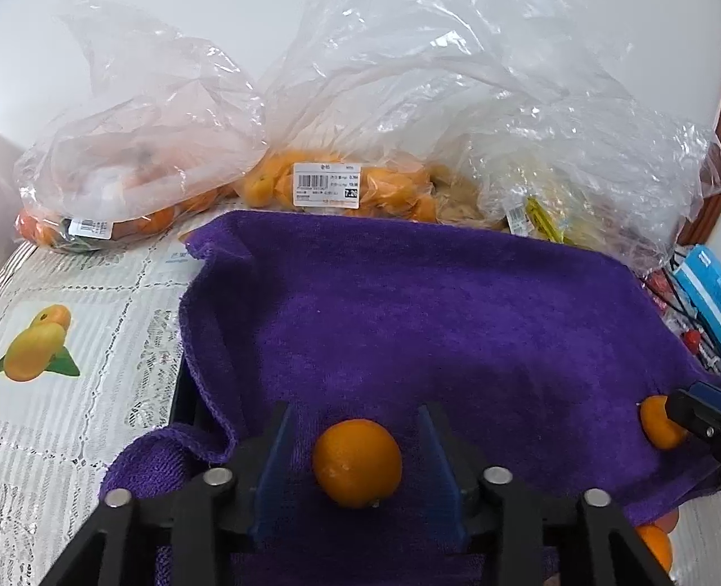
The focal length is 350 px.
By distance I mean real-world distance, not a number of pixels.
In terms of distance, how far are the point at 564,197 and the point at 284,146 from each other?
22.8 centimetres

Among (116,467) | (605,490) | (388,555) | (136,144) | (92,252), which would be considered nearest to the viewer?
(116,467)

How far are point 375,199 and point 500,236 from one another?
3.96 inches

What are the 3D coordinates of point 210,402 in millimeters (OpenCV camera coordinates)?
(-54, 39, 112)

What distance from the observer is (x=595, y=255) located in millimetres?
254

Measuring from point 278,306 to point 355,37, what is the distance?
149 millimetres

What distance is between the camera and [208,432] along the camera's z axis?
0.11 meters

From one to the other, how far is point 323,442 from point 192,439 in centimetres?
4.7

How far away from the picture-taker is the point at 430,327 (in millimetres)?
202

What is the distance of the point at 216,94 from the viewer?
0.15 meters

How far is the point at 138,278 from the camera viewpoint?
200 mm

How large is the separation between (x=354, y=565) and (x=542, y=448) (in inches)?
4.37

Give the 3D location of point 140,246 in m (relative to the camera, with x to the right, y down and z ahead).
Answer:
(-0.167, -0.039, 0.224)

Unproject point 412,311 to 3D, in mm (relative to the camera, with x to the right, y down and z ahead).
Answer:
(32, 11, 210)

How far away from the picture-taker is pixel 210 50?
135 millimetres

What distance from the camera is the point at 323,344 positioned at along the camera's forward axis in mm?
180

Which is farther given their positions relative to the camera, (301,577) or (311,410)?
(311,410)

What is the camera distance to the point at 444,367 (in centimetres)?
18.1

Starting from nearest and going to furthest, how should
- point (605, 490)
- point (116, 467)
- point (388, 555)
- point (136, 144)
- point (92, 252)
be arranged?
point (116, 467), point (388, 555), point (605, 490), point (136, 144), point (92, 252)

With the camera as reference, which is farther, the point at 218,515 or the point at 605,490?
the point at 605,490

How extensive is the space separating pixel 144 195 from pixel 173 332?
0.10 m

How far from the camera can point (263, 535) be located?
6.1 cm

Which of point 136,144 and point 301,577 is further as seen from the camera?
point 136,144
